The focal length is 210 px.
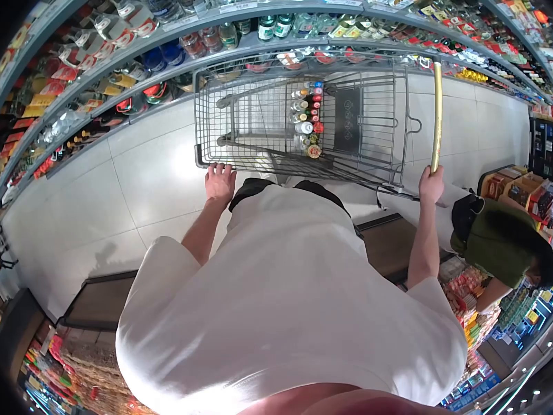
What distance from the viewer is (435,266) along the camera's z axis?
0.387m

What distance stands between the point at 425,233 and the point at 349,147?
1.662ft

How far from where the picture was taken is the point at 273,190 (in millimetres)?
578

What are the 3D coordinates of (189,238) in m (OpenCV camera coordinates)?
(-0.197, 0.069, 0.447)

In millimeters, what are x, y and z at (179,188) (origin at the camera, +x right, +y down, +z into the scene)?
(-661, -130, 1335)

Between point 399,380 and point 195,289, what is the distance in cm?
24.2

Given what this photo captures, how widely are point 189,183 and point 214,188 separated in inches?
31.60

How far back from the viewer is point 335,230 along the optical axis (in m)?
0.450

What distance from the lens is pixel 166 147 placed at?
1.269 meters

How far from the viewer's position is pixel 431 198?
51.3 centimetres

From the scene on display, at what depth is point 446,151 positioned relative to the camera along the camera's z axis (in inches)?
54.07

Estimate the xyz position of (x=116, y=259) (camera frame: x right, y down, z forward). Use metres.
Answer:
(-1.428, 0.452, 1.443)

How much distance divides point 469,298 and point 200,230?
4.240ft

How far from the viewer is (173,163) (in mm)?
1294

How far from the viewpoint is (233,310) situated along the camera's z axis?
19.5cm

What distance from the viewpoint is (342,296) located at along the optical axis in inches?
9.20

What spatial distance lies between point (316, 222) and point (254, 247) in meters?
0.183
